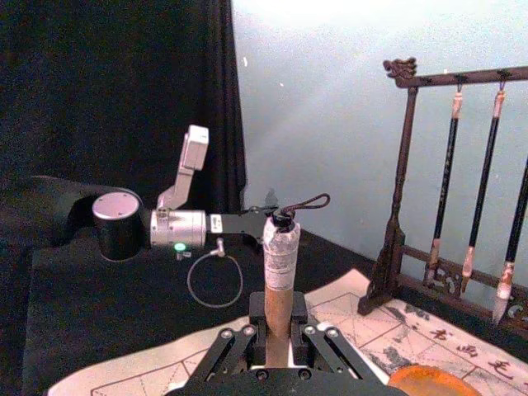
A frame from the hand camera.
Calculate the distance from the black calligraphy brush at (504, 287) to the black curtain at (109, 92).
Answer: I'd say 38.0 in.
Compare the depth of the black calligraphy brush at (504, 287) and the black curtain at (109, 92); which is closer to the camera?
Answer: Going with the black calligraphy brush.
